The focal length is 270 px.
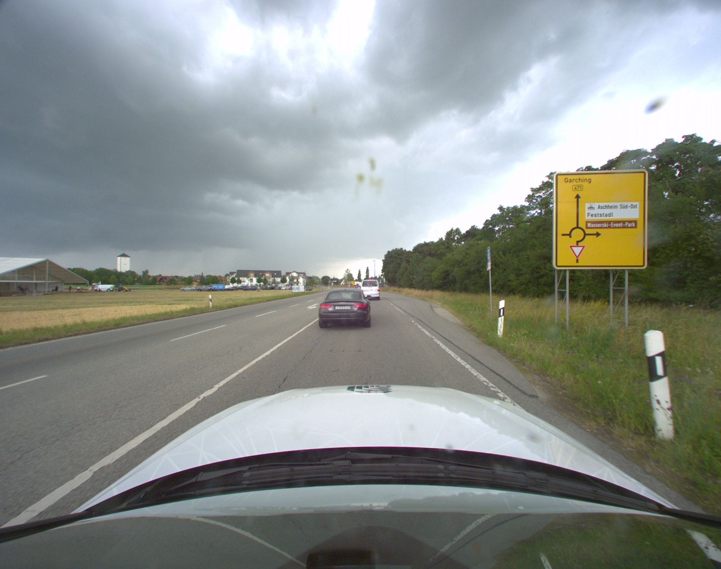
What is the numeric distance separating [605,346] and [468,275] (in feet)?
84.2

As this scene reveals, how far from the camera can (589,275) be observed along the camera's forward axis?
14876mm

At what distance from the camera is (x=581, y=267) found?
8.16m

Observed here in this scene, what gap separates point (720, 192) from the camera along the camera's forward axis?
1197 cm

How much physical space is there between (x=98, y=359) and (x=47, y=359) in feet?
3.97

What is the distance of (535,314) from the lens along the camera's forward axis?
10.1 meters

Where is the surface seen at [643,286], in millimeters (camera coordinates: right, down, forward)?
(12334, 157, 11974)

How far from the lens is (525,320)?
8.85 meters

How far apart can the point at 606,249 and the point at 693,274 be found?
650cm

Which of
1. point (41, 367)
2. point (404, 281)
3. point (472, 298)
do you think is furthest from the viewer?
point (404, 281)

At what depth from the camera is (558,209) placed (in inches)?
323

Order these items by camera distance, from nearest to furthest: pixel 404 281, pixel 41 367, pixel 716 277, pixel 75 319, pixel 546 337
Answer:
1. pixel 41 367
2. pixel 546 337
3. pixel 716 277
4. pixel 75 319
5. pixel 404 281

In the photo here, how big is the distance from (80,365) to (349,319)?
612cm

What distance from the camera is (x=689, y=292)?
10.8 metres

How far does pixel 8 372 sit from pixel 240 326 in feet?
18.7

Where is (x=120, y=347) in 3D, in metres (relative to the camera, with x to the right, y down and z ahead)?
(-6.45, 1.69, 7.09)

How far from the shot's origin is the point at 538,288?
2008 centimetres

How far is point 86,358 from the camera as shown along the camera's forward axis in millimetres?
6019

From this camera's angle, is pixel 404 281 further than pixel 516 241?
Yes

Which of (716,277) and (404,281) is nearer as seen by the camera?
(716,277)

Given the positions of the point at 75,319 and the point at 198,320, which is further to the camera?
the point at 75,319

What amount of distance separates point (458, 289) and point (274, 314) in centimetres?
2531

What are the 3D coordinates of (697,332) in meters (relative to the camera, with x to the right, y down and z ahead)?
(6.95, 1.03, 5.65)
